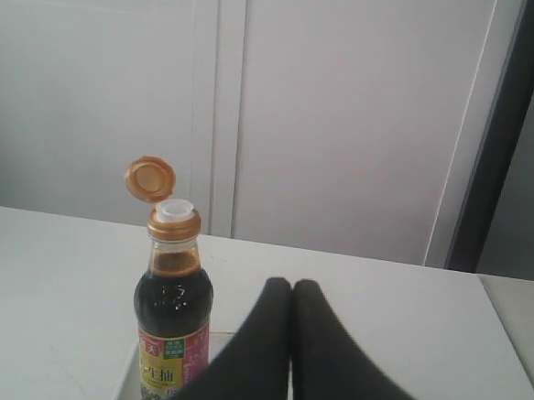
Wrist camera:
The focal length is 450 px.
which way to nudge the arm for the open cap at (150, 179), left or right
Left.
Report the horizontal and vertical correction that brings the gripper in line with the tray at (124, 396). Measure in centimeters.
Left 17.0 centimeters / down 28.9 centimeters.
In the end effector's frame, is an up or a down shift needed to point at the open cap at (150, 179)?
Down.
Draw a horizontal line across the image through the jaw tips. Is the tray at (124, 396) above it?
No.
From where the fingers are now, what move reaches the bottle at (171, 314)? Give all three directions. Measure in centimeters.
Left 9.4 centimeters / down 14.7 centimeters / forward 20.8 centimeters.
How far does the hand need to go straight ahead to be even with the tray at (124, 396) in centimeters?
26.7 centimeters.
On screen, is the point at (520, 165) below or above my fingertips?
Above.
